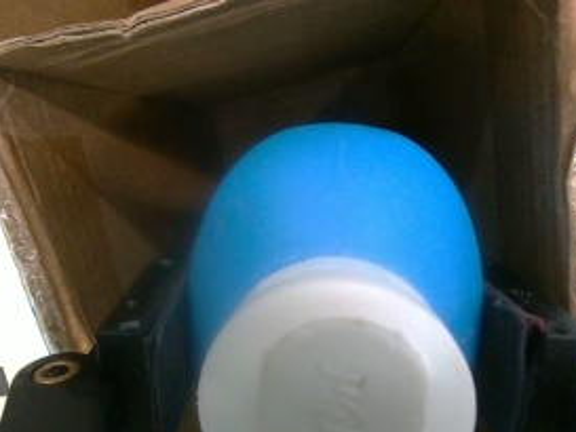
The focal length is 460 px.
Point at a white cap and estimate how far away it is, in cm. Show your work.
Position in the image: (336, 390)
Opposite edges: (201, 381), (471, 381)
Apparent span = 471 - 201 = 270 px
True span ≈ 3.5 cm
Depth = focal length × true span / apparent span = 460 × 3.5 / 270 = 6.0 cm
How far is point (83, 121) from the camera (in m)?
0.110
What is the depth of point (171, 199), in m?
0.163
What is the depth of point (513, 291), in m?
0.078
